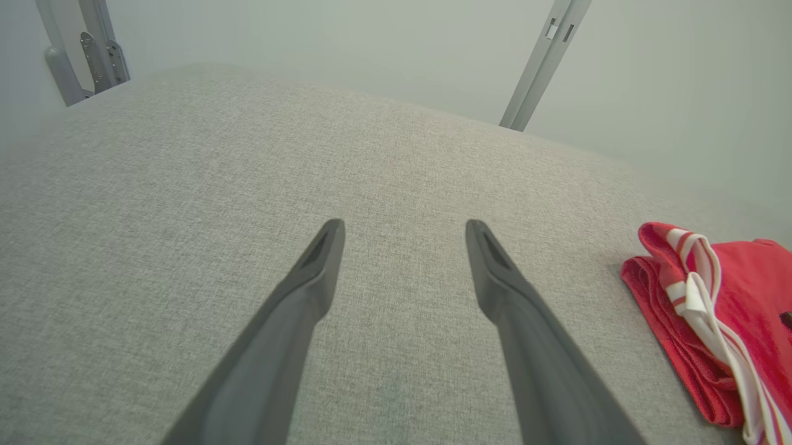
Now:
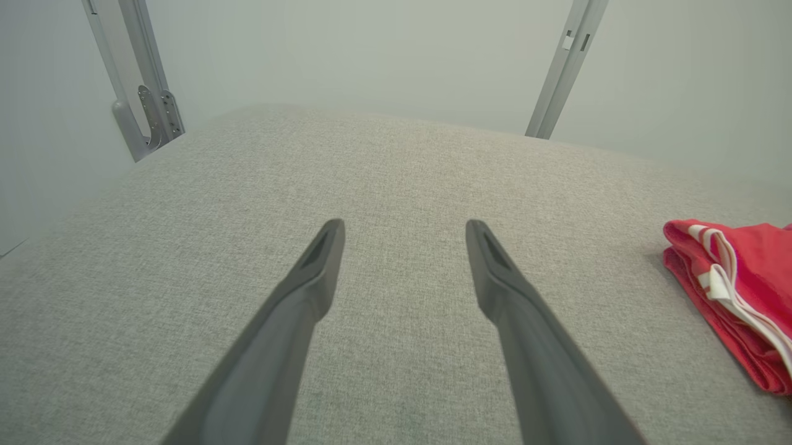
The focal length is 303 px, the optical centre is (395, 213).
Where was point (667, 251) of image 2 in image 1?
[627, 260]
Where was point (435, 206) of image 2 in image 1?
[381, 194]
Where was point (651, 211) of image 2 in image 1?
[613, 216]
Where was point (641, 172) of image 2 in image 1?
[608, 174]
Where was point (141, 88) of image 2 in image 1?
[84, 35]
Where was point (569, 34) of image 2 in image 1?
[553, 23]
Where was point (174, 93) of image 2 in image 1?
[121, 44]
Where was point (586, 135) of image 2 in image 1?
[559, 130]
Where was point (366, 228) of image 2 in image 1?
[294, 215]
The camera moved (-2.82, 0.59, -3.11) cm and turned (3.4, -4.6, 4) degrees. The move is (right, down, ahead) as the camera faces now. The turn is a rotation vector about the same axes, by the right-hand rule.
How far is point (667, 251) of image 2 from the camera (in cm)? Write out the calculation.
In image 1: (627, 260)
Lens distortion: too large to triangulate
Depth by eye ≈ 24.5 cm
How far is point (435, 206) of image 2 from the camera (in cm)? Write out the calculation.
In image 1: (381, 194)
Lens distortion: small
Corrected for the turn = (381, 194) rotated by (-3.4, 4.6, -4) degrees = (405, 212)
Parallax in x = 405 - 435 = -30 px
Pixels from centre = 405 - 395 = 10 px
Depth = (focal length × move right - pixels from centre × move ahead) / parallax = (303 × (-2.82) - 10 × (-3.11)) / (-30) = (-854.46 - (-31.1)) / (-30) = -823.36 / (-30) = 27.4 cm
